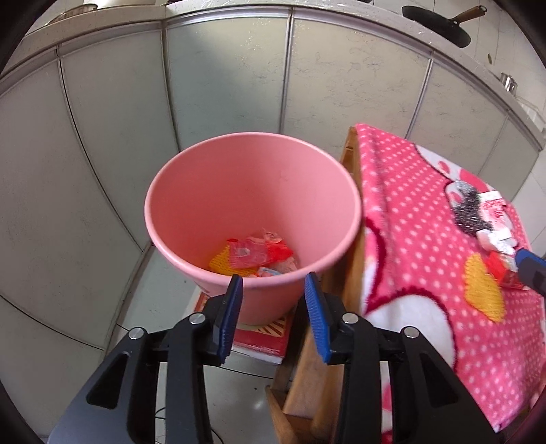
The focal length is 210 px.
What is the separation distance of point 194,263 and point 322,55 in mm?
555

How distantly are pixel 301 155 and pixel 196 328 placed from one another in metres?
0.252

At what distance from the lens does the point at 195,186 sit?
0.873 ft

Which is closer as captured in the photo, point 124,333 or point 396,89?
point 396,89

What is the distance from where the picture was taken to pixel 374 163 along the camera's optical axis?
220 millimetres

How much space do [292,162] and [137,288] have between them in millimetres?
624

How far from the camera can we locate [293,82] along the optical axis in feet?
1.539

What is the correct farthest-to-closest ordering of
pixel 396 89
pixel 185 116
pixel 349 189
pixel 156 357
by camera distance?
1. pixel 185 116
2. pixel 396 89
3. pixel 349 189
4. pixel 156 357

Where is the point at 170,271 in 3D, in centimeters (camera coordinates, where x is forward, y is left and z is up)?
(62.0, 33.9, -15.0)

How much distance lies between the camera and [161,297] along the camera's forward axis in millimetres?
560

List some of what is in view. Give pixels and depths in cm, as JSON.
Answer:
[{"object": "pink bin", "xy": [253, 219], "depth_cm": 36.9}]

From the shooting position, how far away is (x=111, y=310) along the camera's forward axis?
43.7cm

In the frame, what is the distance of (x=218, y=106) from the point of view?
55.2cm

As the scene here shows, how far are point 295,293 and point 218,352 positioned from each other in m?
0.131

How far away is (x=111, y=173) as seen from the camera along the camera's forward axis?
39.3cm

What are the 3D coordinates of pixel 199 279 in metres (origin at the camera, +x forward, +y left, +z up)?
(0.136, 0.052, -0.037)

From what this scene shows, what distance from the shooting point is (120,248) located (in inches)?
18.87

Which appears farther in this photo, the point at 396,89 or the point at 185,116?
the point at 185,116
